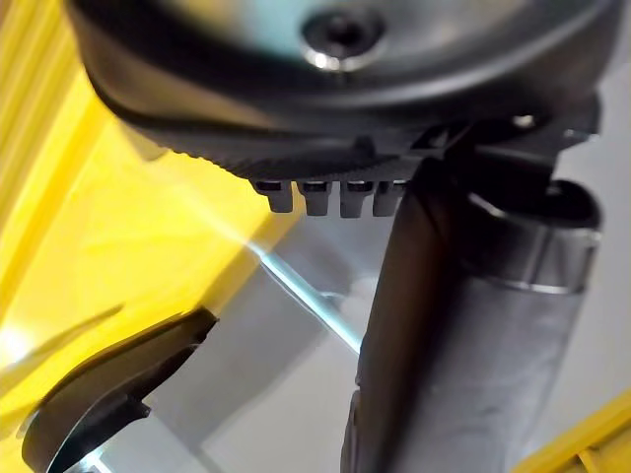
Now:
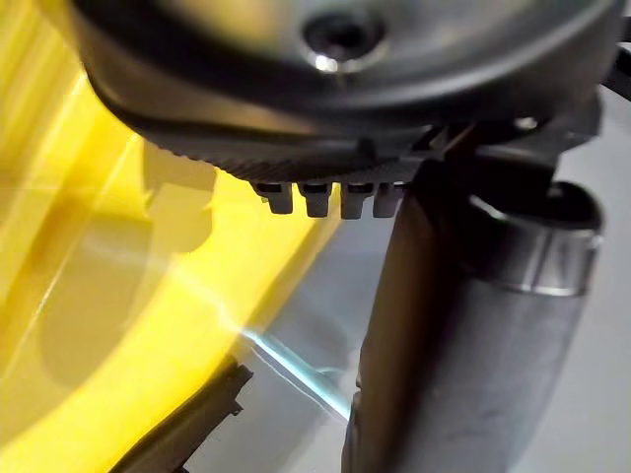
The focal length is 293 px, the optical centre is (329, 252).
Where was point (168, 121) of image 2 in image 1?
on the gripper
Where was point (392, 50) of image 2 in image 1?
moved
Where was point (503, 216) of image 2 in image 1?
on the gripper
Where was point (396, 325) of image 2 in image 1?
on the gripper
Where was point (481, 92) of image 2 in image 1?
on the gripper
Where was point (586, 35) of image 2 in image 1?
on the gripper
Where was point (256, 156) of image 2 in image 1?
on the gripper
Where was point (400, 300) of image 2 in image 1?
on the gripper
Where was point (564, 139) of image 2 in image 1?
on the gripper
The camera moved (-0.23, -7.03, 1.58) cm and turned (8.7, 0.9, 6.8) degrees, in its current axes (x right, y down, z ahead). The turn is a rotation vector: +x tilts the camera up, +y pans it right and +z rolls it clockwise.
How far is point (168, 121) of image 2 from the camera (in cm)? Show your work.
In image 1: it moves with the camera, so can't triangulate
Depth by eye ≈ 5.3 cm
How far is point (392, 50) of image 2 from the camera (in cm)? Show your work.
In image 1: it moved, so can't triangulate
Depth by eye ≈ 4.2 cm
